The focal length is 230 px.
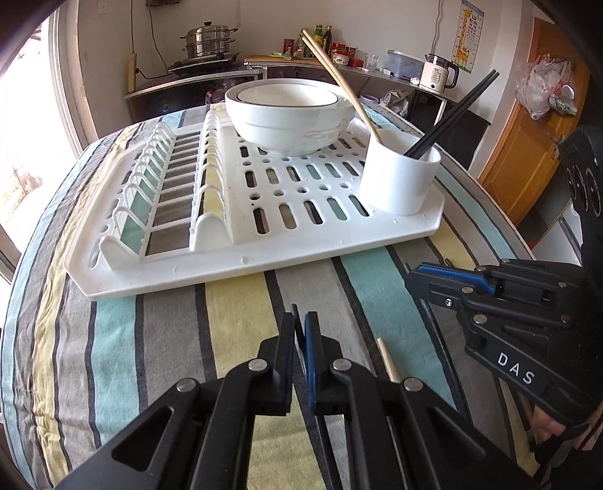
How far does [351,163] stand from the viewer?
0.25 meters

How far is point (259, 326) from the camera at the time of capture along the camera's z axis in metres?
0.14

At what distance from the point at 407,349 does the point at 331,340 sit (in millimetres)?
80

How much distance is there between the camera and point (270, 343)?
3.72 inches

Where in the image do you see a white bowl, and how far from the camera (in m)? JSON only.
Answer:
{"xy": [290, 113], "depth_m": 0.179}

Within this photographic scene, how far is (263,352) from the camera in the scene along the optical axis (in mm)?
89

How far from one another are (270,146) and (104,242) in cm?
18.4

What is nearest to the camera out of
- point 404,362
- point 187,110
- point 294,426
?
point 294,426

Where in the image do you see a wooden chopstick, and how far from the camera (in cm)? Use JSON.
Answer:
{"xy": [388, 360], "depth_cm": 13.1}

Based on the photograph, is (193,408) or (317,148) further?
(317,148)

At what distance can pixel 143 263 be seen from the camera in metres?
0.15

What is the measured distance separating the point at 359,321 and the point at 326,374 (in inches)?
3.14

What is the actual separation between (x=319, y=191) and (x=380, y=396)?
187mm

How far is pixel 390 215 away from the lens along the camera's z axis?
0.20m

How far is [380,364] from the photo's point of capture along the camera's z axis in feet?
0.43

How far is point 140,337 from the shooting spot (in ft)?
0.42

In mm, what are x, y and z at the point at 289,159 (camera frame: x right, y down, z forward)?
(-10, -116, 253)

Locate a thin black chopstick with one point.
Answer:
[295,312]

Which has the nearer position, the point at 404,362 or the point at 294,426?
the point at 294,426

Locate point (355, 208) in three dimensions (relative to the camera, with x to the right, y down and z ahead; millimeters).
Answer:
(53, -46, 203)
